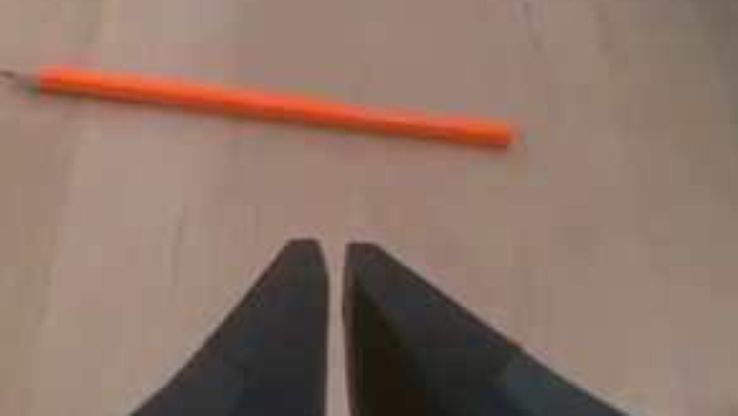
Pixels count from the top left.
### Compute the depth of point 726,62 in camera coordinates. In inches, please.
13.3

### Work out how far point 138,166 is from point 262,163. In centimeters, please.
4.0

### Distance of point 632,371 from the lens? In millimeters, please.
258

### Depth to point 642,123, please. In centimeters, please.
31.2

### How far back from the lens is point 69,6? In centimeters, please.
28.2

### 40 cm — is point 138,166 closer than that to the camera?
yes

